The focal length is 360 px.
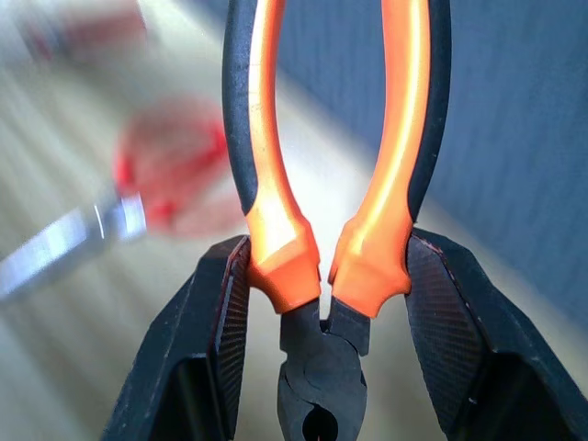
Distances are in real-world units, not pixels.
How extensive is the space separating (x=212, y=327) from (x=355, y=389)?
43 mm

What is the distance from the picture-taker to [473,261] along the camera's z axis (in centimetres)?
7.7

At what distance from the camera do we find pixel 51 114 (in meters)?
0.252

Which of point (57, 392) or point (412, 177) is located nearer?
point (412, 177)

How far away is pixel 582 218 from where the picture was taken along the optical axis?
214mm

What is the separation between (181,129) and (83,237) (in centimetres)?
10.7

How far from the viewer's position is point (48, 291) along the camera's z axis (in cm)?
19.4

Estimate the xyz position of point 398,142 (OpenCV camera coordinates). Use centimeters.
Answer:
(2.6, -1.8, 8.7)

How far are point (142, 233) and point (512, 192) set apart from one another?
23.8 cm

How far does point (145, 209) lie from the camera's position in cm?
23.1

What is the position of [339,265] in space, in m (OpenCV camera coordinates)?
(0.012, 0.012, 0.090)

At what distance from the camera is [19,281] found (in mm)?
193

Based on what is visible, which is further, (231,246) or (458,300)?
(231,246)

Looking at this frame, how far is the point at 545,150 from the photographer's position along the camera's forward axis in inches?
8.13

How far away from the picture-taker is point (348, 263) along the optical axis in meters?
0.088

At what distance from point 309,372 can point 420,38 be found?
8.4 centimetres

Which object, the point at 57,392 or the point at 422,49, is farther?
the point at 57,392

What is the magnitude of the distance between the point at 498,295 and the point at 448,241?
20 millimetres

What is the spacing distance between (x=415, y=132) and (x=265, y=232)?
4.3cm

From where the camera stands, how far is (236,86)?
8.6cm

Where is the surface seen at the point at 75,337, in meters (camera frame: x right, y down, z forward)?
(-0.111, 0.062, 0.186)

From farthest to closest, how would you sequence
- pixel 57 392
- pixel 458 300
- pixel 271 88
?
1. pixel 57 392
2. pixel 271 88
3. pixel 458 300

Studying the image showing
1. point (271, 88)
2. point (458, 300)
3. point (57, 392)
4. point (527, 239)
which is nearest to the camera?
point (458, 300)
